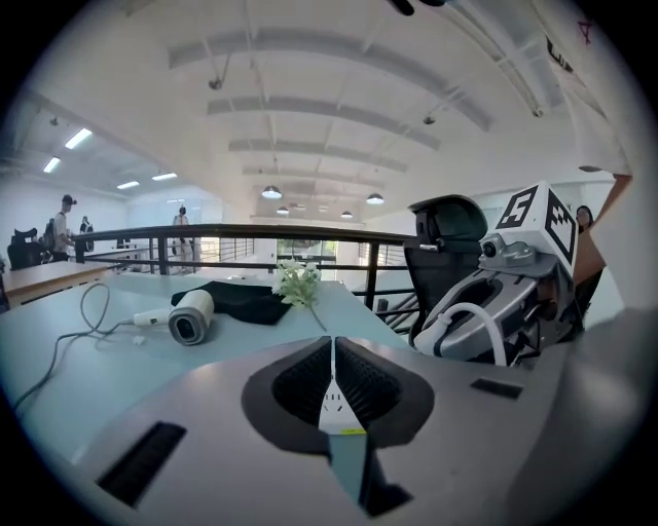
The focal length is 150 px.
The distance from the camera to pixel column 430, row 215 is 0.5 m.
The z-distance from the camera to pixel column 442, row 177 is 3.3 m.
From the viewpoint of this photo, pixel column 211, row 299 is 0.3 m away.
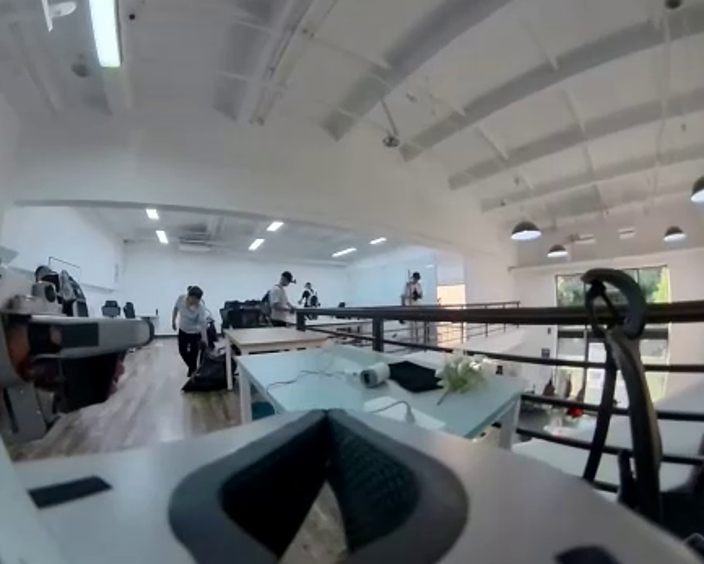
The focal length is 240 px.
The distance from the camera to pixel column 129, row 283 is 4.6 m.
The z-distance from the camera to pixel column 379, row 98 is 2.5 m.
From the viewpoint of this photo, pixel column 452, row 288 is 5.4 m away.
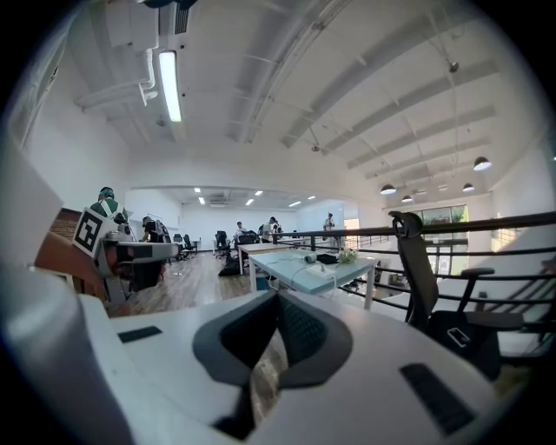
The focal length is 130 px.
The distance from the camera to pixel column 205, row 142 is 2.7 m.
The z-distance from the camera to pixel column 197, row 202 is 5.9 m.
From the viewpoint of this photo, pixel column 211, row 137 is 2.7 m away.
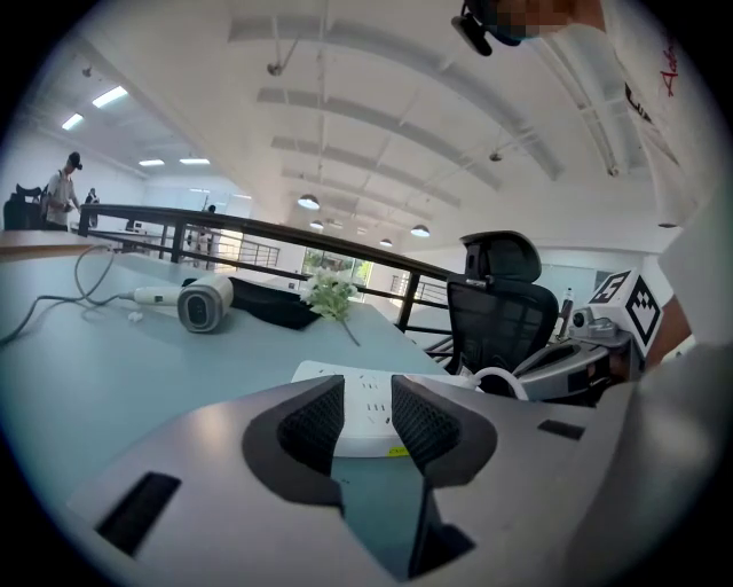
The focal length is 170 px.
The distance from the camera to pixel column 420, row 195 is 4.5 m.
The z-distance from the camera to pixel column 404, row 174 is 3.9 m.
From the viewpoint of this photo, pixel column 265, row 192 is 4.0 m away.
